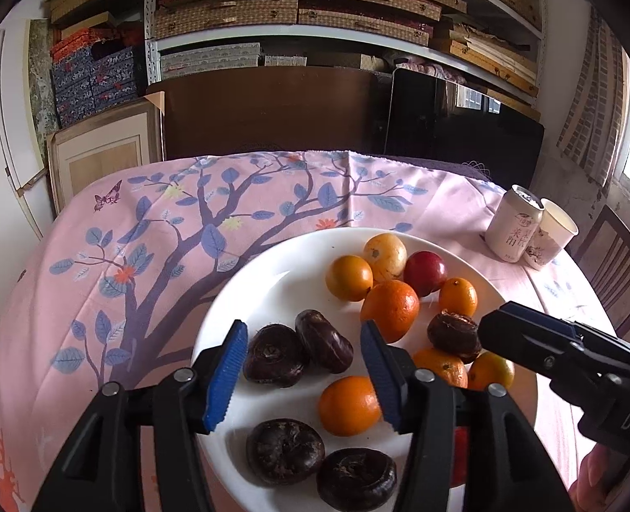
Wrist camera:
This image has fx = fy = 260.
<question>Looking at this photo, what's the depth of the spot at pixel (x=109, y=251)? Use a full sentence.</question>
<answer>The z-distance from the camera to the spot at pixel (x=109, y=251) is 0.230 metres.</answer>
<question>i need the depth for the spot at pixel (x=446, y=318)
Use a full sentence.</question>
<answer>The camera is separated from the spot at pixel (x=446, y=318) by 0.147 metres.</answer>
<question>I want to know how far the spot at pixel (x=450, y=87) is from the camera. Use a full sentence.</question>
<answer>In this image, the depth of the spot at pixel (x=450, y=87) is roughly 0.750 metres.</answer>
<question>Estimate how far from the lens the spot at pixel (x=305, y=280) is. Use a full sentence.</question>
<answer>The spot at pixel (x=305, y=280) appears at a camera distance of 0.211 metres.</answer>
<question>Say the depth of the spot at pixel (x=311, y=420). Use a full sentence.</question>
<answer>Measured from the camera, the spot at pixel (x=311, y=420) is 0.139 metres away.</answer>
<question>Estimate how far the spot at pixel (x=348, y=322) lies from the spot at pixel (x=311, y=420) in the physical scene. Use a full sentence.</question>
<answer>The vector from the spot at pixel (x=311, y=420) to the spot at pixel (x=348, y=322) has a length of 0.082 metres.</answer>
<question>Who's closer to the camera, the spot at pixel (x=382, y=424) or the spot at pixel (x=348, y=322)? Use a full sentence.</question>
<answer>Comparing the spot at pixel (x=382, y=424) with the spot at pixel (x=348, y=322), the nearer to the camera is the spot at pixel (x=382, y=424).</answer>
